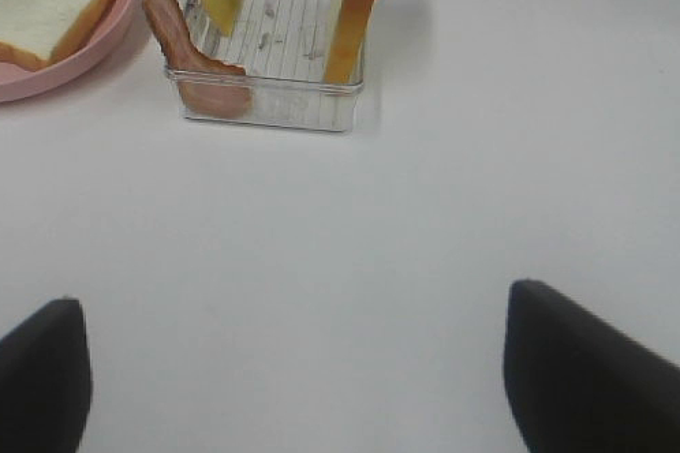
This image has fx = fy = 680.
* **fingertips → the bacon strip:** 35 centimeters.
